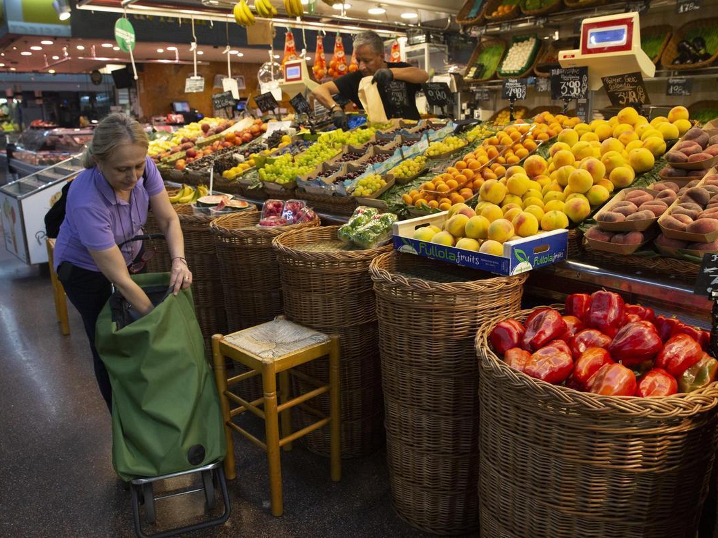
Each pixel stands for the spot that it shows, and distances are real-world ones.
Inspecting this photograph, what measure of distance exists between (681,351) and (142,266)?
2115 mm

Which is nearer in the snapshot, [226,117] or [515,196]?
[515,196]

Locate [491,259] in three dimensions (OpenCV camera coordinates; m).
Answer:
(0.44, -0.03, 1.93)

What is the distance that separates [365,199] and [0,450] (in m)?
2.18

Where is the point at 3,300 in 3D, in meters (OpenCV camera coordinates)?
(-3.15, 0.28, 5.11)

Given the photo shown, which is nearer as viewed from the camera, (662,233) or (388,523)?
(662,233)

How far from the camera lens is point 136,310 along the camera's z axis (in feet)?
7.28

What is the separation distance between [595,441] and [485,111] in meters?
5.61

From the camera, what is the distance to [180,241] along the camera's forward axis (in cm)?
250

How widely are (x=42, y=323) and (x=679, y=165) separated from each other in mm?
4441

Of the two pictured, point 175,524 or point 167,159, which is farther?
point 167,159

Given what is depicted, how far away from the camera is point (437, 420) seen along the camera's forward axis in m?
2.02

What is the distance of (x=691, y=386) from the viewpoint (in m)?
1.47

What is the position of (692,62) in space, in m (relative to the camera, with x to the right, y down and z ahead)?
(2.58, -1.60, 4.45)

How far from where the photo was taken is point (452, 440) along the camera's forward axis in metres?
2.03

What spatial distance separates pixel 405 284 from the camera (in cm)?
188

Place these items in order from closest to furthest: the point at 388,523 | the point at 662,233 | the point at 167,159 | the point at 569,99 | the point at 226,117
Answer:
the point at 662,233, the point at 388,523, the point at 569,99, the point at 167,159, the point at 226,117

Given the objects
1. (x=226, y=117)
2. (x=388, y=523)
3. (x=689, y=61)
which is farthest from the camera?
(x=226, y=117)

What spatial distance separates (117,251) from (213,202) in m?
1.36

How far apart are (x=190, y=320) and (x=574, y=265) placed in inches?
57.4

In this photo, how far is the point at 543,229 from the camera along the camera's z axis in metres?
2.12

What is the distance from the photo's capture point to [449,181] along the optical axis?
2.70 metres

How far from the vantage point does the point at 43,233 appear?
18.2ft
